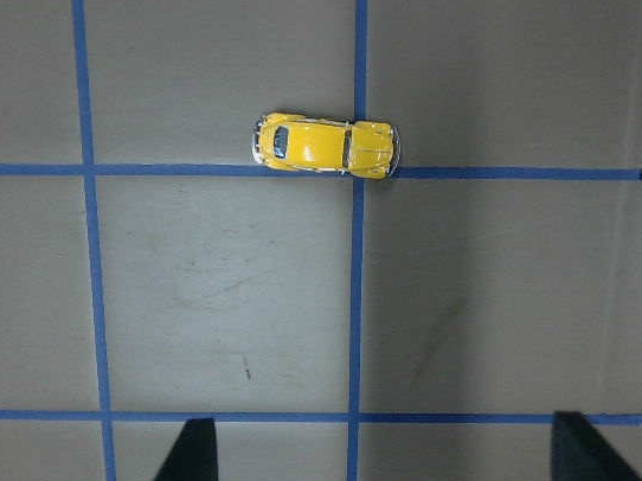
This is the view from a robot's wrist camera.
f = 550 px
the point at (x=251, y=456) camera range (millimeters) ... 547
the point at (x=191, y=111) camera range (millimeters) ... 480
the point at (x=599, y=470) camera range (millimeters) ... 117
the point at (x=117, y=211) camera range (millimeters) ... 499
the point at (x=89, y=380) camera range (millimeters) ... 534
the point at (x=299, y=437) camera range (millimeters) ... 542
